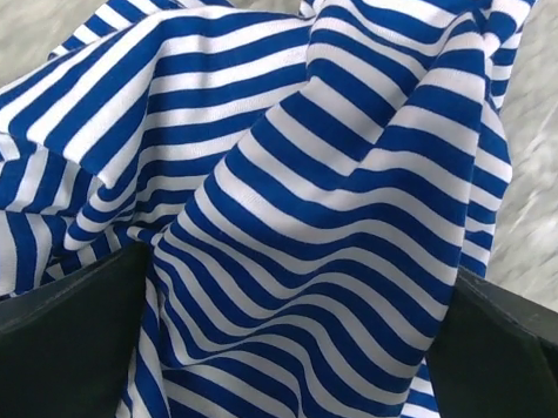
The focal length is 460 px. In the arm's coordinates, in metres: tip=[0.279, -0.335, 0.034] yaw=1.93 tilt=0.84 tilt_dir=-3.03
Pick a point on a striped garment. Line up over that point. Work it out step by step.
Striped garment: pixel (309, 166)
Spot straight below the gripper: (277, 253)
Offset right in the picture ≈ -0.001 m
Offset up in the picture ≈ 0.028 m
Picture right, in the arm's axes = (cos(yaw), sin(yaw)) = (cos(1.93), sin(1.93)) = (-0.352, 0.936)
Picture up, in the arm's axes = (-sin(yaw), cos(yaw)) = (-0.936, -0.352)
Move = offset right × picture right + offset up × picture up = -0.001 × (-0.352, 0.936) + 0.028 × (-0.936, -0.352) = (-0.026, -0.011) m
Goal = tip + move = (0.279, -0.335) + (-0.026, -0.011) = (0.253, -0.346) m
Length of the move = √((-0.026)² + (-0.011)²) = 0.028 m
Already lined up (within 0.02 m)? 0.028 ≥ 0.02, so no
